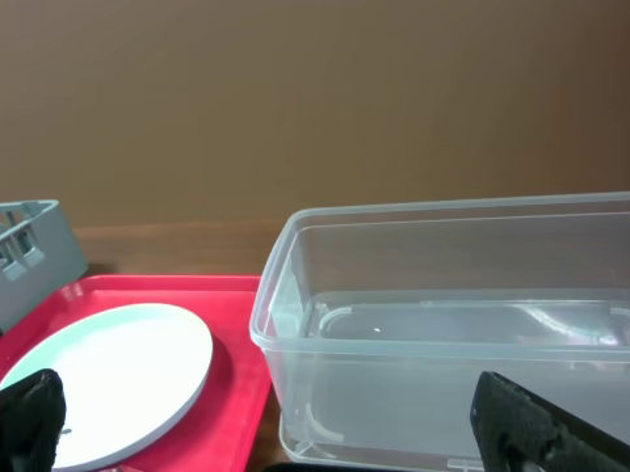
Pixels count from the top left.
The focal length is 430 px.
**Left or right of the gripper: the red tray near (206, 445)? Reply in plain English.**
My answer: left.

**How far should the end effector advance along its axis to be level with the red tray near (206, 445) in centimeters? Reply in plain English.**
Approx. 13.6 centimeters.

